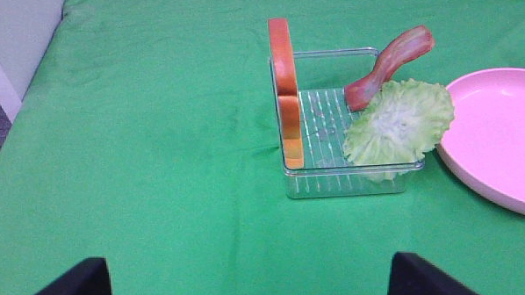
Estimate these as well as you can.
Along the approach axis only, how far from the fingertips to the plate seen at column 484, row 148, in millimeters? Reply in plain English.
Roughly 341 mm ahead of the tips.

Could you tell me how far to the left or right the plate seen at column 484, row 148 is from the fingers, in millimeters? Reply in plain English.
I'd say 258 mm to the right.

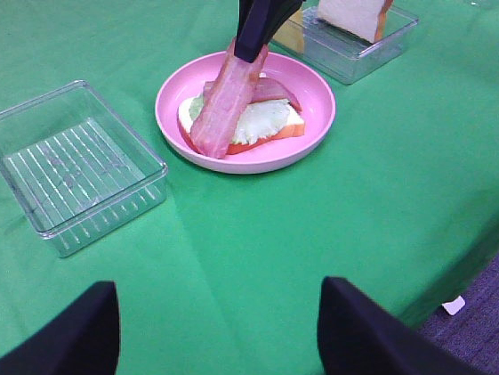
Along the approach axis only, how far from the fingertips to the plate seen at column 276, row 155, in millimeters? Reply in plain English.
Roughly 373 mm ahead of the tips.

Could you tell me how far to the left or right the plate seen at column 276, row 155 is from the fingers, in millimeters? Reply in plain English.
I'd say 73 mm to the right.

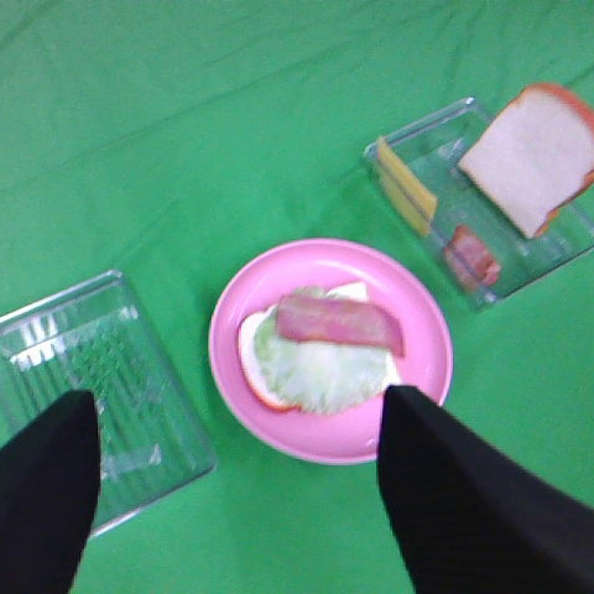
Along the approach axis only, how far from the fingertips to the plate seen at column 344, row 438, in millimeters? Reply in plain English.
Roughly 295 mm ahead of the tips.

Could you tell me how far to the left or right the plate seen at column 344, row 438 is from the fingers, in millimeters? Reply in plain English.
I'd say 88 mm to the right.

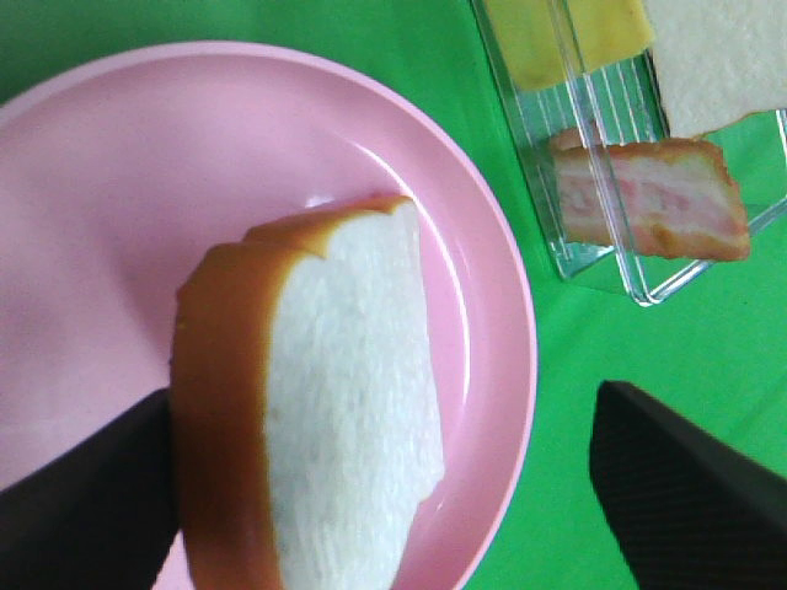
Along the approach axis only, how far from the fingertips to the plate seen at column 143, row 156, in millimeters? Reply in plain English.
Roughly 82 mm ahead of the tips.

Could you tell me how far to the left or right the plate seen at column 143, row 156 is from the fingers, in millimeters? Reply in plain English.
I'd say 73 mm to the left.

